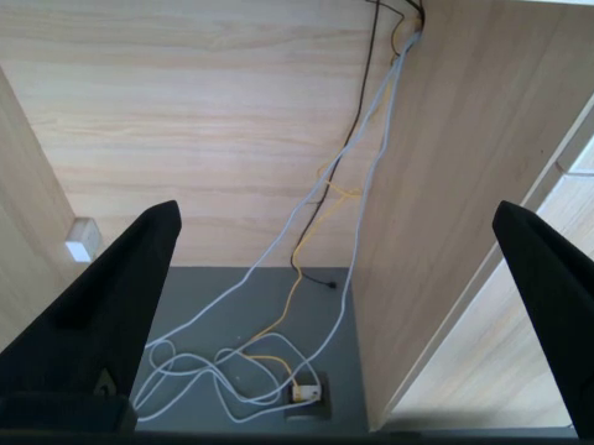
**How far off is the point at x=165, y=177 from whoever took this picture? (in m) A rough figure will do.**
0.97 meters

**What's the distance to the point at x=175, y=140 from the camera position? (in m) A rough figure will do.**
0.90 meters

**Is the point at x=386, y=120 farther from the camera than the point at x=201, y=289? Write 1 for yes and 0 for no.**
0

